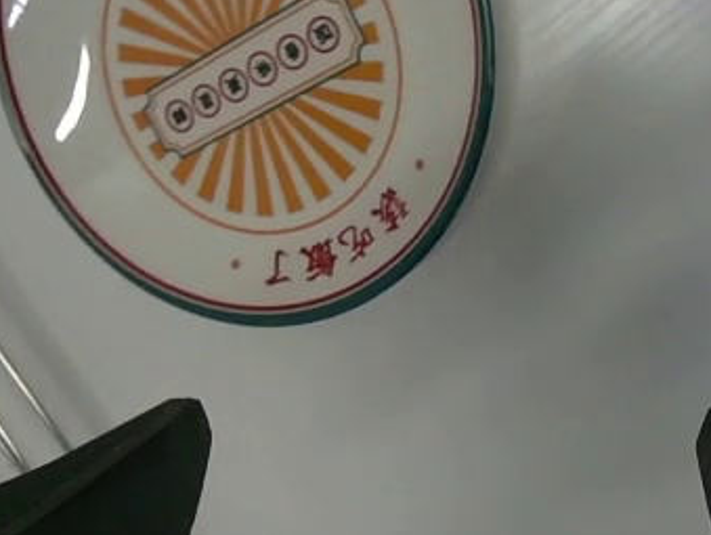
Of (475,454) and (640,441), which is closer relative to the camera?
(640,441)

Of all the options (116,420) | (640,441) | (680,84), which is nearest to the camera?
(680,84)

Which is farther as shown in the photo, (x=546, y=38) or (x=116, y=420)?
(x=116, y=420)

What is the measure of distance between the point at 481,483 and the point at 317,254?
11.5 cm

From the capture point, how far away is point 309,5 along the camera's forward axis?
0.998 feet

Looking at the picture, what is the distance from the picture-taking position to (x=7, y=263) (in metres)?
0.39

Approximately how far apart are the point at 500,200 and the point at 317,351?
10.3 cm

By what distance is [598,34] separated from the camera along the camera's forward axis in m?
0.27

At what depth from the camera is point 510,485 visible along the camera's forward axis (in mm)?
330

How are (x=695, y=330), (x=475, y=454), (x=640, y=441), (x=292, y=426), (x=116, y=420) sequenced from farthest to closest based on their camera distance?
(x=116, y=420) → (x=292, y=426) → (x=475, y=454) → (x=640, y=441) → (x=695, y=330)

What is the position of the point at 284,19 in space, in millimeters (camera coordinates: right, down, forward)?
(-25, -90, 310)

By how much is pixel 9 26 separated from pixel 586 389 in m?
0.27

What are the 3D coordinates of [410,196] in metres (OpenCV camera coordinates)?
(0.021, -0.026, 0.310)

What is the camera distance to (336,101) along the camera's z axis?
1.019ft

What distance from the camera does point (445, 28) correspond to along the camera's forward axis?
28.7cm

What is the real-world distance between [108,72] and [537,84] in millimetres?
173

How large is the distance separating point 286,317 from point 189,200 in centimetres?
6.2

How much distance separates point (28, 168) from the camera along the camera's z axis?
1.231 ft

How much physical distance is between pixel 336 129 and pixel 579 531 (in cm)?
18.7

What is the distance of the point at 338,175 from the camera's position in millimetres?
319

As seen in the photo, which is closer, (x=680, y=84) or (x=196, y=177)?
(x=680, y=84)

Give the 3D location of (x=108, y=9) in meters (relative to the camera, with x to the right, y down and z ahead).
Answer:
(-0.094, -0.099, 0.337)

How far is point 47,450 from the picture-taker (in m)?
0.42
